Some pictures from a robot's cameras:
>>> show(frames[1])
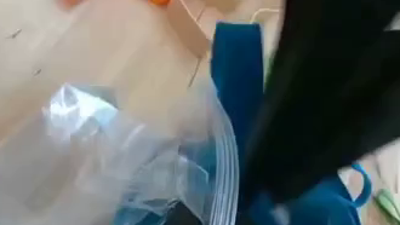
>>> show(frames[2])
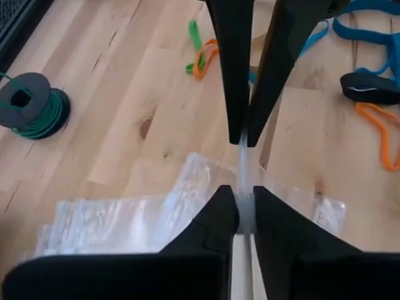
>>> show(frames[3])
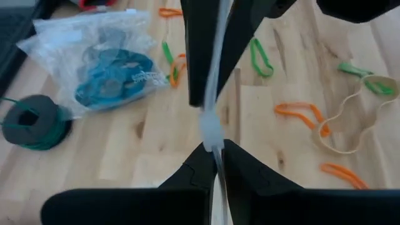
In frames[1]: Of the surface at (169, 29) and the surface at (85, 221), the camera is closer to the surface at (85, 221).
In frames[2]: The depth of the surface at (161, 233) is 9.7 inches.
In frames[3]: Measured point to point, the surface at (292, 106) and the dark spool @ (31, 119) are 13.8 inches apart.
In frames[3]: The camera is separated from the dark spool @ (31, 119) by 10.2 inches.
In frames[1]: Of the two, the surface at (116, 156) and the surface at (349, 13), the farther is the surface at (116, 156).
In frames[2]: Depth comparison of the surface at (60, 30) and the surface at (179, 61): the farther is the surface at (60, 30).
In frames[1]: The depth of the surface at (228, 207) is 3.6 inches.
